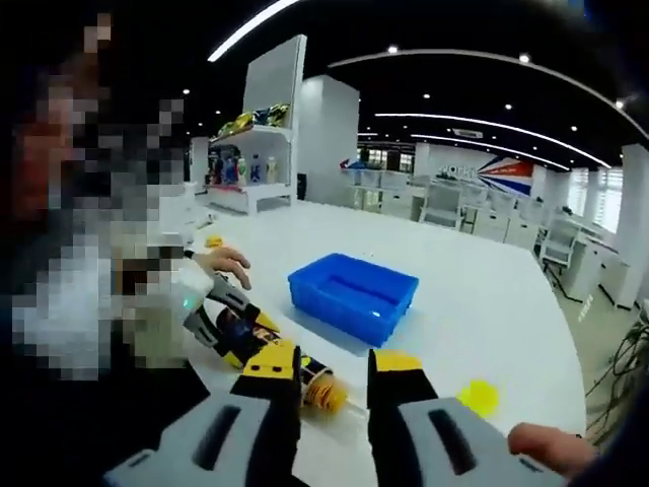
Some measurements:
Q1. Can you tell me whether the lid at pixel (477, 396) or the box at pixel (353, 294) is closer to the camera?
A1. the lid

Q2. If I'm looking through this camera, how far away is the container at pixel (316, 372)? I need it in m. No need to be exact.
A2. around 0.23 metres

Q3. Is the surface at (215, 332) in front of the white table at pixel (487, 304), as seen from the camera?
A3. yes

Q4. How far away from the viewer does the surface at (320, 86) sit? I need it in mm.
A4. around 2543 millimetres

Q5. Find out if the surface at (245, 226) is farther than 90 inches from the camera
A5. no

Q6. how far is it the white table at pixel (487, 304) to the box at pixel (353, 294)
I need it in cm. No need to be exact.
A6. around 36 centimetres

